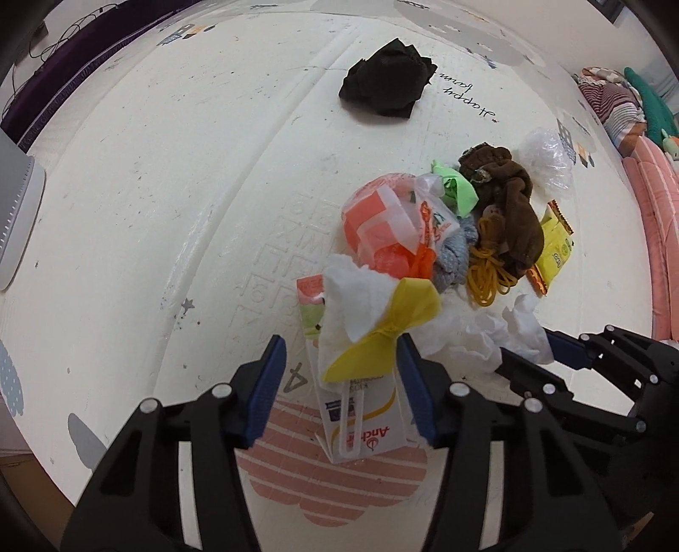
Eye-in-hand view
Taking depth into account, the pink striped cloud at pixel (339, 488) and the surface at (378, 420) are 8.1 cm apart.
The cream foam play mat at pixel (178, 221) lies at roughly 18.9 cm from the camera.
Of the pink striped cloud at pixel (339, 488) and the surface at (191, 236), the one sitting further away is the surface at (191, 236).
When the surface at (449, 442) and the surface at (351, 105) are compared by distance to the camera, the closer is the surface at (449, 442).
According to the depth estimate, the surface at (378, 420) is 13.6 cm from the camera.
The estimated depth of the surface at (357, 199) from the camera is 15.1 cm.
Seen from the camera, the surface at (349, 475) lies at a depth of 15.4 cm.
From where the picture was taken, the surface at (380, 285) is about 11.0 cm away.
